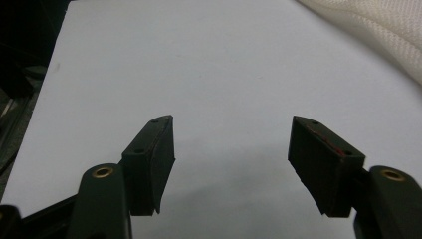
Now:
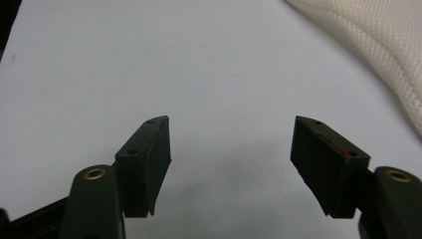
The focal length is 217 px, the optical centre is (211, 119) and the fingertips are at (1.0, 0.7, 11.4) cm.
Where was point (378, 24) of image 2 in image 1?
[407, 23]
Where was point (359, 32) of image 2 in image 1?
[387, 32]
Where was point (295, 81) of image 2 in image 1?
[319, 82]
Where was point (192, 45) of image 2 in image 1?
[217, 50]
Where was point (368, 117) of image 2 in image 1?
[399, 116]
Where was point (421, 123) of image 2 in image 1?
out of view
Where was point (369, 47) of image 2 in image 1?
[398, 46]
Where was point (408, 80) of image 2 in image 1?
out of view
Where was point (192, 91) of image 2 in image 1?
[216, 93]
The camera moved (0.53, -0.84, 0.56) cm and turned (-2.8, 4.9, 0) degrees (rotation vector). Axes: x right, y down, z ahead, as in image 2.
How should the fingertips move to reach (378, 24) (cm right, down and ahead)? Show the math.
In image 1: (407, 23)
Lens distortion: small
Corrected for the turn = (407, 23) rotated by (2.8, -4.9, 0) degrees = (379, 17)
Disparity in y = 17 - 24 = -7 px, too small to triangulate
Depth by eye ~ 19.5 cm
Right of the camera ~ 15.2 cm
Down from the camera ~ -8.7 cm
From the fingertips = (right, down, depth) - fingertips = (15.2, -8.7, 19.5) - (1.0, 0.7, 11.4) = (14.2, -9.4, 8.1) cm
Would the fingertips close on that exact spot? no
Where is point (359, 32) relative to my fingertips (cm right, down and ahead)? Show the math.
In image 1: (387, 32)
Lens distortion: small
Corrected for the turn = (387, 32) rotated by (2.8, -4.9, 0) degrees = (361, 25)
Disparity in y = 25 - 32 = -7 px, too small to triangulate
Depth by eye ~ 20.2 cm
Right of the camera ~ 14.0 cm
Down from the camera ~ -8.2 cm
From the fingertips = (right, down, depth) - fingertips = (14.0, -8.2, 20.2) - (1.0, 0.7, 11.4) = (13.0, -8.9, 8.8) cm
Would the fingertips close on that exact spot? no
